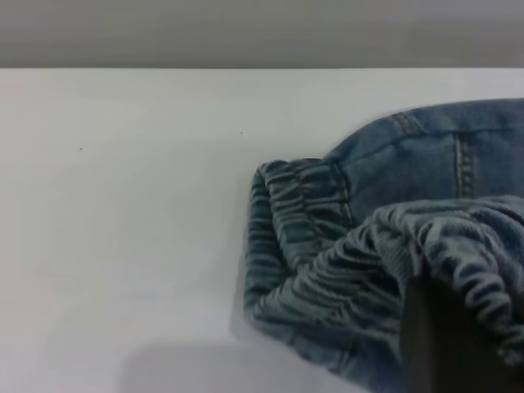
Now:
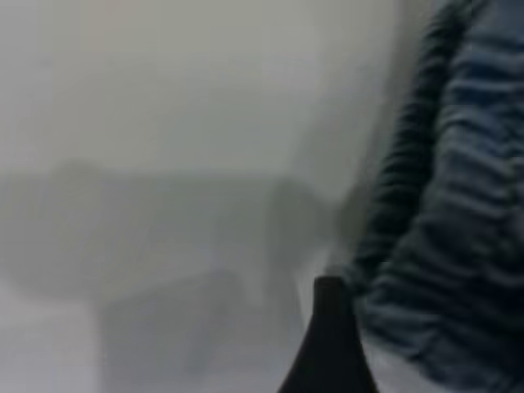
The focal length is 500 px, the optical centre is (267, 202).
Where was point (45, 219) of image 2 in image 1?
[59, 228]
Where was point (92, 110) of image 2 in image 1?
[80, 179]
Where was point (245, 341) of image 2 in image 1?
[157, 276]
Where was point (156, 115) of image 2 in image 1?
[110, 177]
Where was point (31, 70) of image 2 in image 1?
[52, 165]
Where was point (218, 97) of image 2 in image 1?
[141, 164]
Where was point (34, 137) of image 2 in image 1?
[54, 194]
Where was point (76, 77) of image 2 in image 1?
[72, 165]
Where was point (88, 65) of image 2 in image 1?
[77, 159]
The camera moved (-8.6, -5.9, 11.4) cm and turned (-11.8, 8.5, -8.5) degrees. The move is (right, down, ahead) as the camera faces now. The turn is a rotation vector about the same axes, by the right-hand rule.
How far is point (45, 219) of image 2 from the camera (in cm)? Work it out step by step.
Same point in image 1: (59, 228)
Lens distortion: small
Without the rotation = (59, 228) rotated by (11.8, -8.5, 8.5) degrees = (-33, 82)
Disparity in y = 82 - 219 = -137 px
Pixels from centre = 82 - 202 = -120 px
Depth = (focal length * move down - pixels from centre * move ahead) / disparity = (500 * (-5.9) - (-120) * 11.4) / (-137) = (-2950 - (-1368)) / (-137) = -1582 / (-137) = 11.5 cm
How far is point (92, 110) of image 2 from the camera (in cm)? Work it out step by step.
Same point in image 1: (80, 179)
Lens distortion: small
Without the rotation = (80, 179) rotated by (11.8, -8.5, 8.5) degrees = (-5, 31)
Disparity in x = -5 - 92 = -97 px
Pixels from centre = -5 - 267 = -272 px
Depth = (focal length * move right - pixels from centre * move ahead) / disparity = (500 * (-8.6) - (-272) * 11.4) / (-97) = (-4300 - (-3100.8)) / (-97) = -1199.2 / (-97) = 12.4 cm
